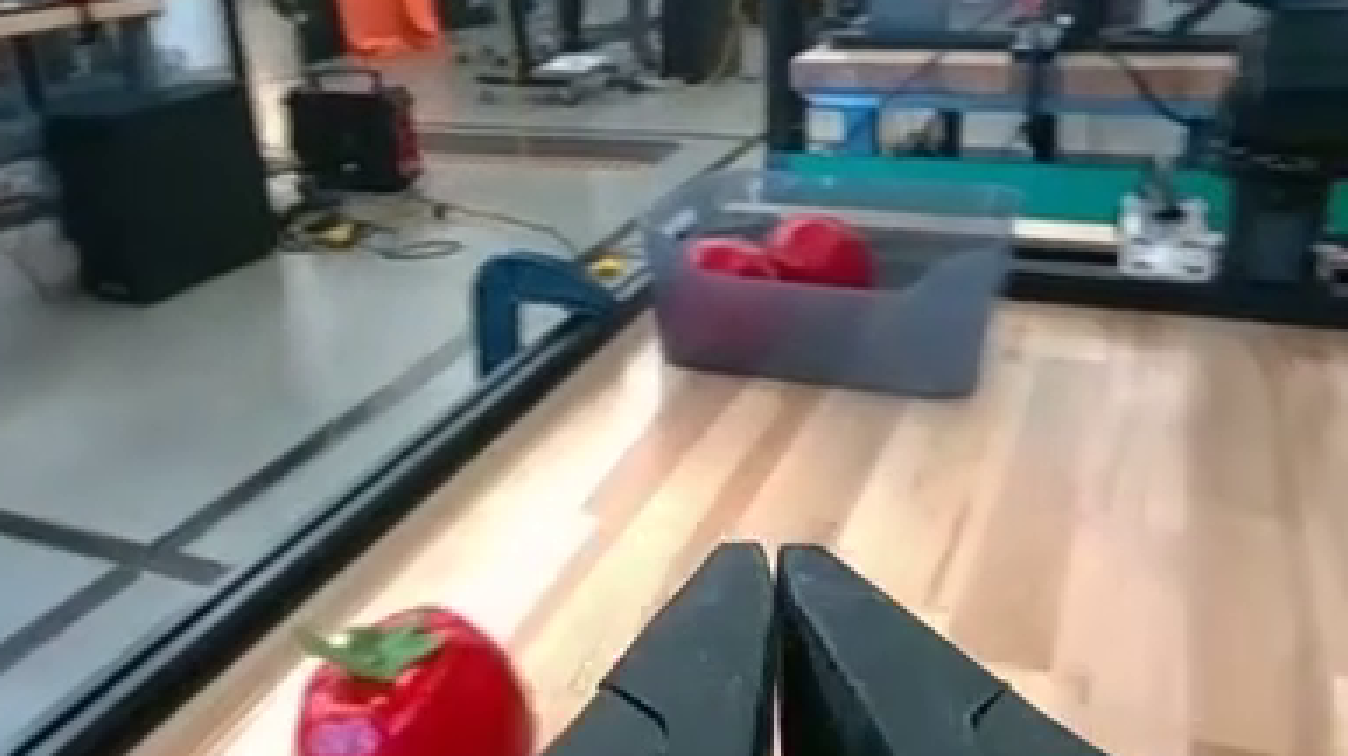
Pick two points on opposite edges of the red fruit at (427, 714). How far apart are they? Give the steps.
Real span ≈ 6.2 cm
Opposite edges: (299, 714), (530, 714)
Span in the image = 530 - 299 = 231 px
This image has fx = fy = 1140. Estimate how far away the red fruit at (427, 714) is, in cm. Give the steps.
Distance from the camera = focal length * real span / span in the image = 1140 * 6.2 / 231 = 30.6 cm
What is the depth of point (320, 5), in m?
4.796
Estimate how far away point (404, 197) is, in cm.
455.8
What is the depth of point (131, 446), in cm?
263.2
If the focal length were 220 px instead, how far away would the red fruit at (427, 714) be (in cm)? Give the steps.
Distance from the camera = focal length * real span / span in the image = 220 * 6.2 / 231 = 5.9 cm
